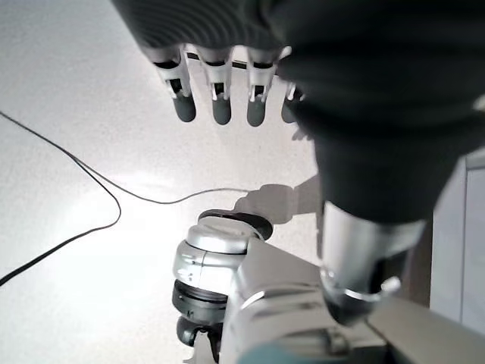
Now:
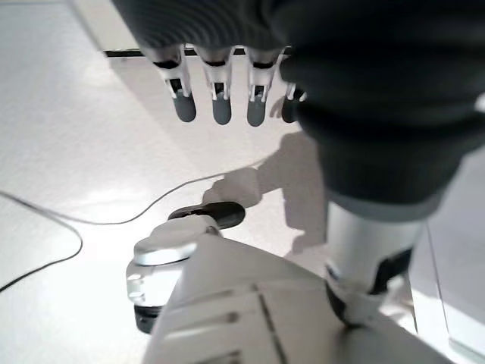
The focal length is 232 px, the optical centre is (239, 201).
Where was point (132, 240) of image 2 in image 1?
[163, 225]
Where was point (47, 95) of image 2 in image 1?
[129, 79]
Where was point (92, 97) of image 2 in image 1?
[166, 91]
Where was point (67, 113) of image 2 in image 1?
[140, 99]
